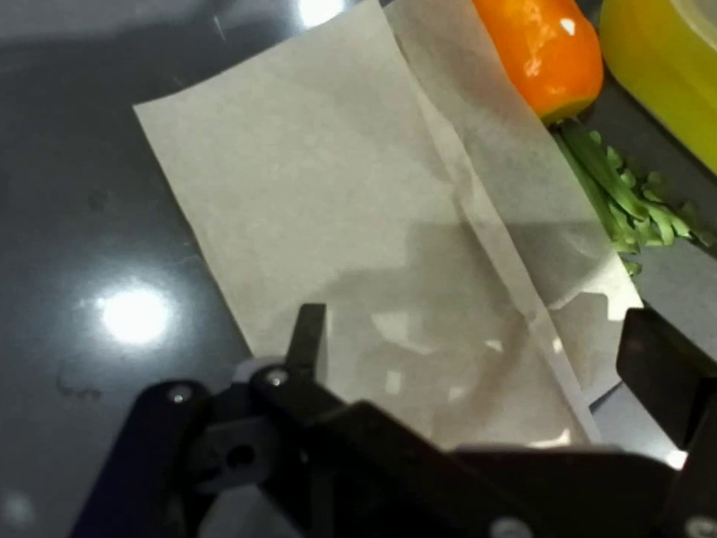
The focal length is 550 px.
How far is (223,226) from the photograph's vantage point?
0.193m

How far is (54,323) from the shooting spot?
0.638 ft

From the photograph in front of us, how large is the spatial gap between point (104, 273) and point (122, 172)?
3.6 cm

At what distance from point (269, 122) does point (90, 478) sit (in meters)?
0.138

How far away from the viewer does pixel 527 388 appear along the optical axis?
179 millimetres

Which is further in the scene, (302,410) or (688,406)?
(688,406)

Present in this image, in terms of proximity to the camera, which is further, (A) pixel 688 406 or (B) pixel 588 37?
(B) pixel 588 37

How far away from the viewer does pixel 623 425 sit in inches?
7.72

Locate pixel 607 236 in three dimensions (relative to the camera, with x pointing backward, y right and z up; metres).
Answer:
(-0.177, 0.082, 0.011)

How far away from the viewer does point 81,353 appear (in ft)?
0.637

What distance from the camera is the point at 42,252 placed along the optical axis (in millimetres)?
195

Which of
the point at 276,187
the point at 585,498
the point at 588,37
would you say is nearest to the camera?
the point at 585,498

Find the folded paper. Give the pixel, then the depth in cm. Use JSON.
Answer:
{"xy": [316, 165], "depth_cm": 19.1}

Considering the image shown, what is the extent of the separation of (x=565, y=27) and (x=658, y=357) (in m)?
0.099

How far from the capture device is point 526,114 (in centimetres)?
17.3

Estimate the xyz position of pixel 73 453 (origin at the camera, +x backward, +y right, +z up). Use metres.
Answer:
(-0.193, -0.098, -0.064)

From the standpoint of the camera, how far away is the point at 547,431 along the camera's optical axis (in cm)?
17.8

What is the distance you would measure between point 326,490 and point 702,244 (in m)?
0.173
